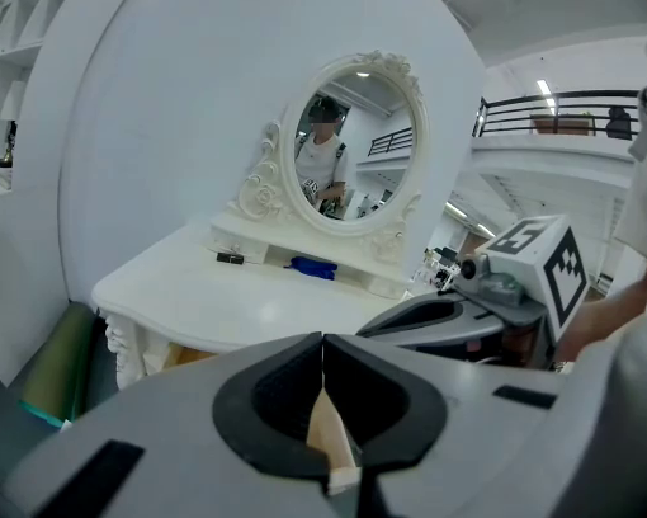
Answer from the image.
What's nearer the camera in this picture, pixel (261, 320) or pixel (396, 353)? pixel (396, 353)
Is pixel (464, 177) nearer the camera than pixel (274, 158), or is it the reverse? pixel (274, 158)
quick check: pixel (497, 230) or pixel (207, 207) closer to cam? pixel (207, 207)
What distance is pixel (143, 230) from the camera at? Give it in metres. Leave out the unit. 0.557
